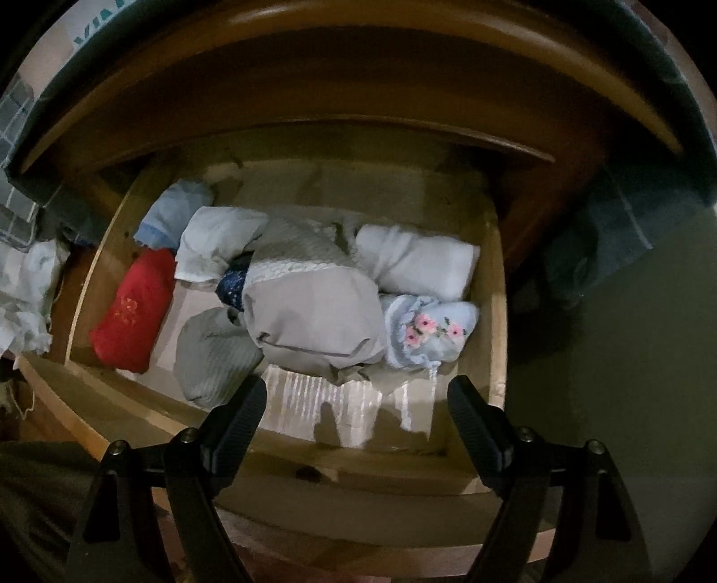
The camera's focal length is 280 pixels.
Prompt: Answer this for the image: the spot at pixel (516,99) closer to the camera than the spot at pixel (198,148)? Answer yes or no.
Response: Yes.

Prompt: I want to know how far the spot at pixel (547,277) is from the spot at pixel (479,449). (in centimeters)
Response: 16 centimetres.

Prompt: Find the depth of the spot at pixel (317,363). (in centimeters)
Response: 16 centimetres.

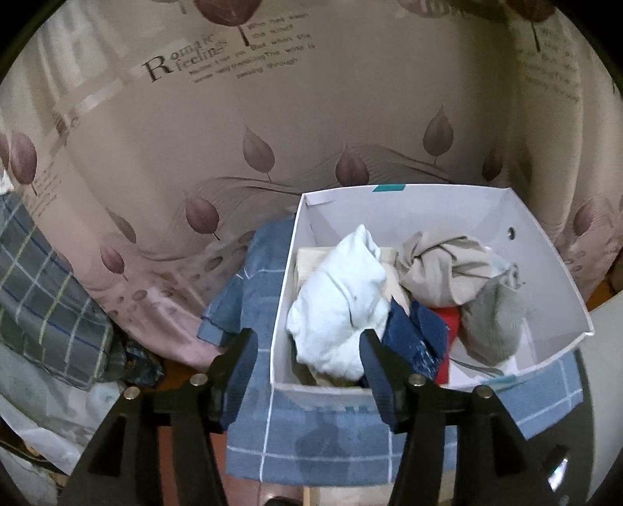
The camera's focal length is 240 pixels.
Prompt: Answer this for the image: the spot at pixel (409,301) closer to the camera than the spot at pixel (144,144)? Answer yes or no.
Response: Yes.

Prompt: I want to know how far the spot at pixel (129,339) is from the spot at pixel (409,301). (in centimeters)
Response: 89 centimetres.

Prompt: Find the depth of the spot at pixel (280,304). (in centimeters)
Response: 18 centimetres.

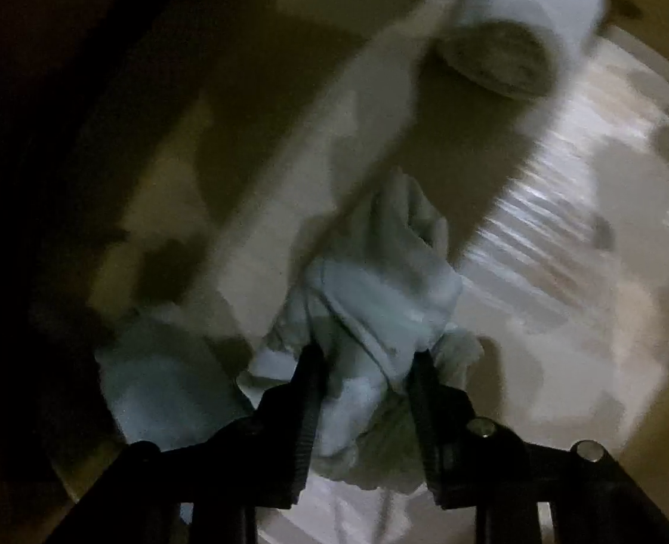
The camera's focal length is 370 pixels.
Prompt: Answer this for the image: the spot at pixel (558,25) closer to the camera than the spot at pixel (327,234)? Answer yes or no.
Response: Yes.

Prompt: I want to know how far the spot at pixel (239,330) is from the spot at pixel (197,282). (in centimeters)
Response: 4 centimetres.

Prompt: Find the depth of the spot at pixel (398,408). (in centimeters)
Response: 12 centimetres.

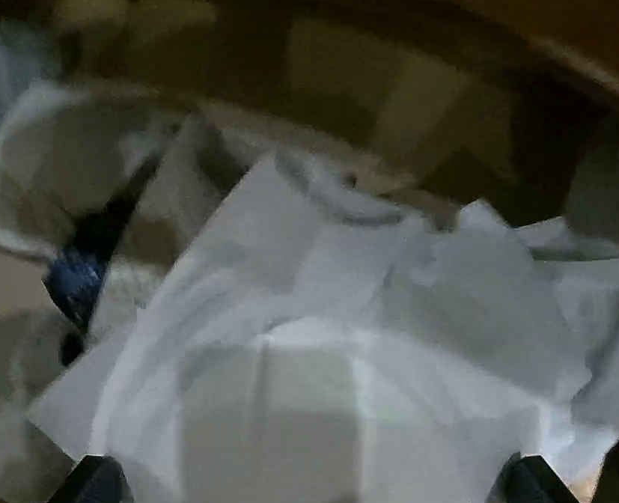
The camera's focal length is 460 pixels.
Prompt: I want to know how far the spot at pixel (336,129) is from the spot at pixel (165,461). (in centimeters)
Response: 18 centimetres.

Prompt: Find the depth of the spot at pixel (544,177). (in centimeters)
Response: 23 centimetres.

